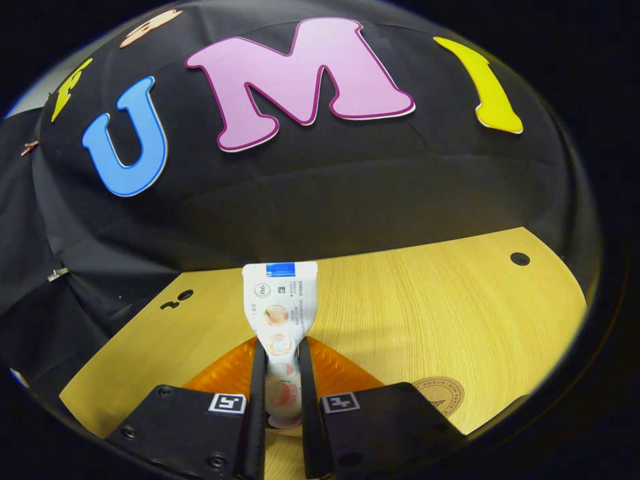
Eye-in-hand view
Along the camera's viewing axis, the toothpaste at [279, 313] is 12.1 cm out.
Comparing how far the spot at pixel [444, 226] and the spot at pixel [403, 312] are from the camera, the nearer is the spot at pixel [403, 312].
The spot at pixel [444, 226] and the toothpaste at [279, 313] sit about 46.4 cm from each other.
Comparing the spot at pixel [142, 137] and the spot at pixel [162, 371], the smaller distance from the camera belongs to the spot at pixel [162, 371].
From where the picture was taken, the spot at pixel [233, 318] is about 37.4 cm away.
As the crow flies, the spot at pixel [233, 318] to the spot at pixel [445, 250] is 48.3 cm.
